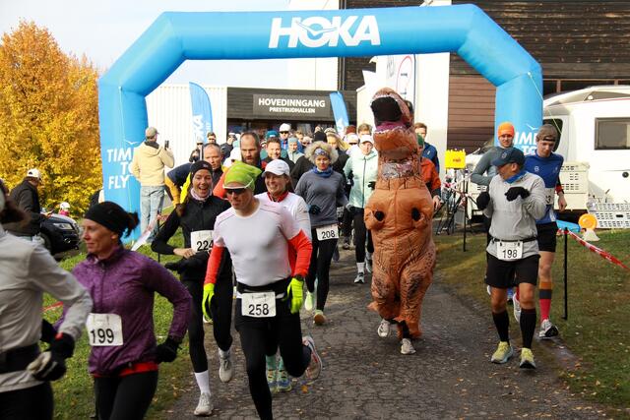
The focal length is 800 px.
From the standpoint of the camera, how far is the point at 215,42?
1295 cm

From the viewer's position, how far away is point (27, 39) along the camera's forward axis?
27.6 metres

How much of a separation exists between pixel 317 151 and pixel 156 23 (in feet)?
16.8

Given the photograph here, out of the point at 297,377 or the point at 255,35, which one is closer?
the point at 297,377

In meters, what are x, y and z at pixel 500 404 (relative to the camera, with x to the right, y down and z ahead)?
(1.39, 1.46, 5.98)

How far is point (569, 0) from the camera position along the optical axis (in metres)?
23.8

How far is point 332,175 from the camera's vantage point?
9.52m

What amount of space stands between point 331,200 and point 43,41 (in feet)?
71.4

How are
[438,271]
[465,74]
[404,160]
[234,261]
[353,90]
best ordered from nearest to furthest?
1. [234,261]
2. [404,160]
3. [438,271]
4. [465,74]
5. [353,90]

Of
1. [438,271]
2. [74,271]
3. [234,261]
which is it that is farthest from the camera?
[438,271]

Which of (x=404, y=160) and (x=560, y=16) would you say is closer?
(x=404, y=160)

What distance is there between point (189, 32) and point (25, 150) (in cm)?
1536

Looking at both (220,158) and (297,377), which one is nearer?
(297,377)

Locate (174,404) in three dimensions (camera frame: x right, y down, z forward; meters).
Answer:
(-1.08, 1.50, 6.13)

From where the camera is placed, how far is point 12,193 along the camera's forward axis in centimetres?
1280

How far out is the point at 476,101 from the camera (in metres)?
23.7

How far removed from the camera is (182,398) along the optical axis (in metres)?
6.28

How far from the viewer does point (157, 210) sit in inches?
571

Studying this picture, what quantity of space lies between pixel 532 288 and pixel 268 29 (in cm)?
764

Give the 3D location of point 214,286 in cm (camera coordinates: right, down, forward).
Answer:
(-74, 56, 585)

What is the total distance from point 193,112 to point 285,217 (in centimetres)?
1787

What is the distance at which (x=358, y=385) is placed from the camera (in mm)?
6555

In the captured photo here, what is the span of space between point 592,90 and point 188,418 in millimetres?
14056
